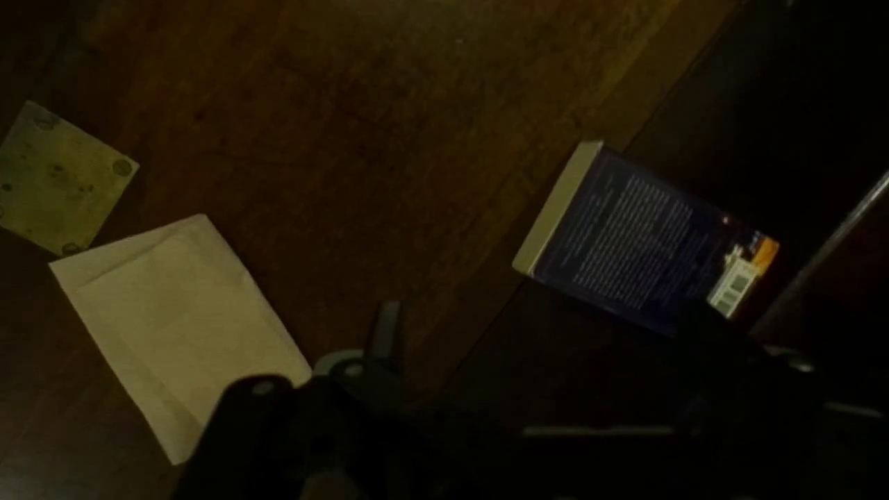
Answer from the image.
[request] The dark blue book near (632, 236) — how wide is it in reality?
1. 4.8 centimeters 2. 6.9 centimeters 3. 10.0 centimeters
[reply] 3
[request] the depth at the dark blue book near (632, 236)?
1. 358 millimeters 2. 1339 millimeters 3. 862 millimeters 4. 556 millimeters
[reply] 1
